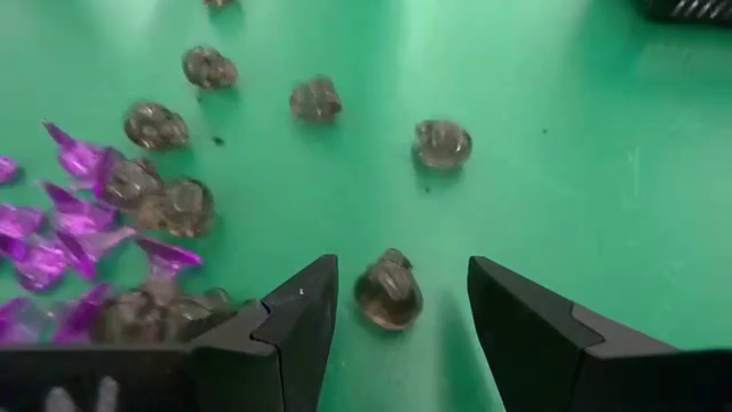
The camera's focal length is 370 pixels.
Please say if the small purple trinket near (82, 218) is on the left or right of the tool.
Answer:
Left.
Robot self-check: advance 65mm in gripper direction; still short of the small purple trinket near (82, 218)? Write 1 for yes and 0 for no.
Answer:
0
